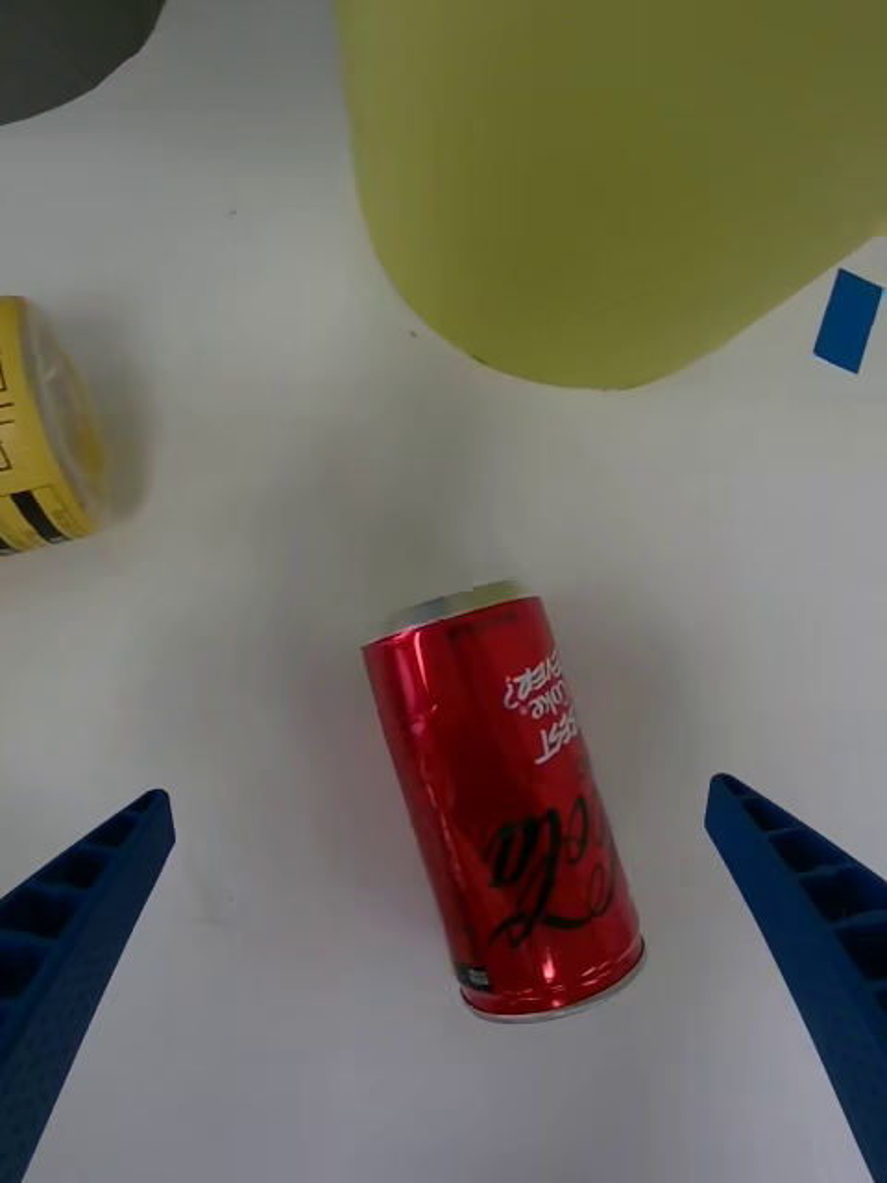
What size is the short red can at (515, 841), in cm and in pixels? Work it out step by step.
Physical size ≈ 10.4 cm
Edges: (442, 597), (566, 1012)
Apparent size = √((566 - 442)² + (1012 - 597)²) = 433 px
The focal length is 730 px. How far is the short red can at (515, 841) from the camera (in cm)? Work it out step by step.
Depth = focal length · physical size / apparent size = 730 · 10.4 / 433 = 17.5 cm
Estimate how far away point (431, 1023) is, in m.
0.216
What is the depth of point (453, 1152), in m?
0.212
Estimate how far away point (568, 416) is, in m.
0.249
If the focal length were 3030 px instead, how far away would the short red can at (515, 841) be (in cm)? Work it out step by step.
Depth = focal length · physical size / apparent size = 3030 · 10.4 / 433 = 72.8 cm
